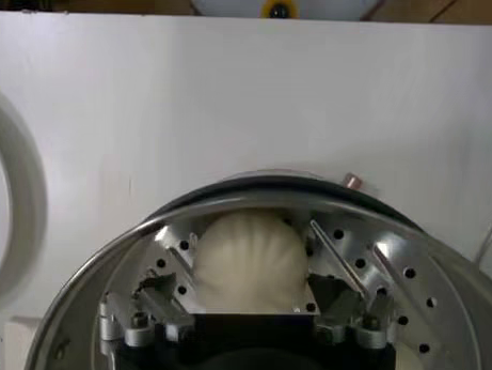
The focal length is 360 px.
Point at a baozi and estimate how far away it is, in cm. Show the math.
Pixel: (250, 262)
Opposite edges: (195, 261), (307, 261)
Size in pixels = 307 - 195 = 112 px
True size ≈ 7.6 cm
Distance from the camera = focal length · true size / size in pixels = 360 · 7.6 / 112 = 24.4 cm
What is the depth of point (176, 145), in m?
0.40
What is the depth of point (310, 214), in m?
0.23
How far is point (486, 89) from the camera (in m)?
0.35
